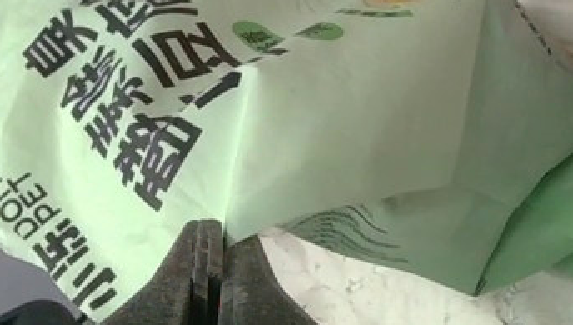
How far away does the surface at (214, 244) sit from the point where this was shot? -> 13 cm.
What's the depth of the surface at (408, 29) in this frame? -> 19 cm.
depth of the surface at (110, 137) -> 17 cm.
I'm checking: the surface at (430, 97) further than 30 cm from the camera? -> No.
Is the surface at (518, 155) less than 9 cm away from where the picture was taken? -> No.
